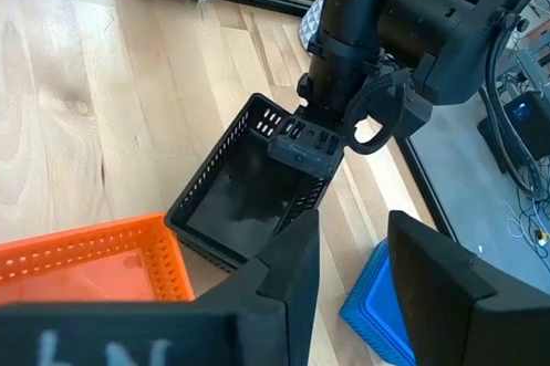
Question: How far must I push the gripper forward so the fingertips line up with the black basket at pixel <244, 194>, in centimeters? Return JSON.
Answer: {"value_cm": 26.8}

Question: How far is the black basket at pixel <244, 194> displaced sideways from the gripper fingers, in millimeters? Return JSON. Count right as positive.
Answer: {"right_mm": -98}

